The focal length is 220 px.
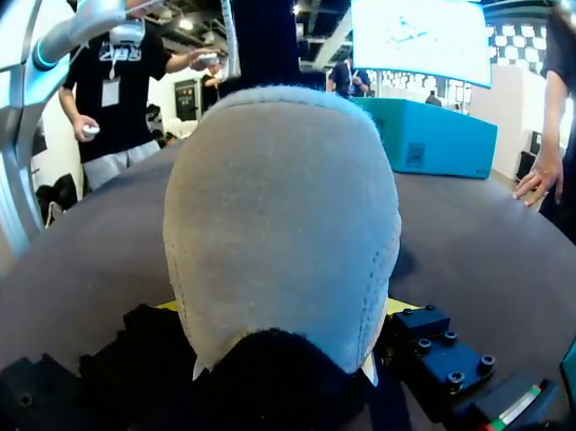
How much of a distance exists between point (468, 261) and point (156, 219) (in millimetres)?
350

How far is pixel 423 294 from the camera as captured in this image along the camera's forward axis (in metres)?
0.14

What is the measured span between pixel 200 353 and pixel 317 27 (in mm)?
7041

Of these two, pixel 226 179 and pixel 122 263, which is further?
pixel 122 263

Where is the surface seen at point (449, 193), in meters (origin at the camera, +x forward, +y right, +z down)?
(0.302, 0.273, -0.037)

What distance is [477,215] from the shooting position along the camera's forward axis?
9.23 inches

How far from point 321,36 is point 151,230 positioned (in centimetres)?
680.5

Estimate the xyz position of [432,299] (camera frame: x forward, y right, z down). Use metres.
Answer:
(0.131, 0.107, 0.063)

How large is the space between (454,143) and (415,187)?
167mm

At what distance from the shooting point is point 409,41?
0.99 m

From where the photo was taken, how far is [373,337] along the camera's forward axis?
0.06 meters

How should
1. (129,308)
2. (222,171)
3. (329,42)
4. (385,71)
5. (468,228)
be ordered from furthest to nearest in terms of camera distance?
1. (329,42)
2. (385,71)
3. (468,228)
4. (129,308)
5. (222,171)

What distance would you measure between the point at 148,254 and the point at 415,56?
1.71 meters

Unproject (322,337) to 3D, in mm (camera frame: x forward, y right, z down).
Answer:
(53, 9, 33)

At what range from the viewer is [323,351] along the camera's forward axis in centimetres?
5.3

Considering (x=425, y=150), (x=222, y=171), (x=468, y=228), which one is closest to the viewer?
(x=222, y=171)

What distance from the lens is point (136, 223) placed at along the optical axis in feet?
0.76

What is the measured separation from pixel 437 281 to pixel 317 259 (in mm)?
156

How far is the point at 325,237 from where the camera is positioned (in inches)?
1.98

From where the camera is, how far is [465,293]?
12.9cm

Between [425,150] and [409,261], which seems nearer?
[409,261]

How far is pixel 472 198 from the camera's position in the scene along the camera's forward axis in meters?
0.28

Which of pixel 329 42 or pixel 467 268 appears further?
pixel 329 42
